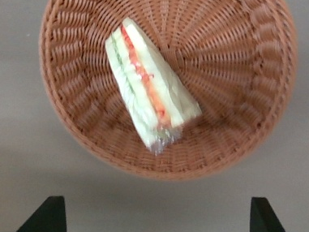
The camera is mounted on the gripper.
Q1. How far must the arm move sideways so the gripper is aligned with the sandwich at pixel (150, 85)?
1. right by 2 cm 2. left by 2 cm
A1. 2. left by 2 cm

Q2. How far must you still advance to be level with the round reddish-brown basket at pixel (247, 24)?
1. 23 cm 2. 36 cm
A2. 1. 23 cm

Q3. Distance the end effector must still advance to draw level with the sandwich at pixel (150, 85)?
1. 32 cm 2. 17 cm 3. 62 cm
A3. 2. 17 cm

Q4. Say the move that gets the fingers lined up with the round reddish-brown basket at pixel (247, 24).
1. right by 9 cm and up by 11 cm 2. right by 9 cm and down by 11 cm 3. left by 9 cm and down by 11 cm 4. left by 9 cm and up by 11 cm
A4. 1. right by 9 cm and up by 11 cm

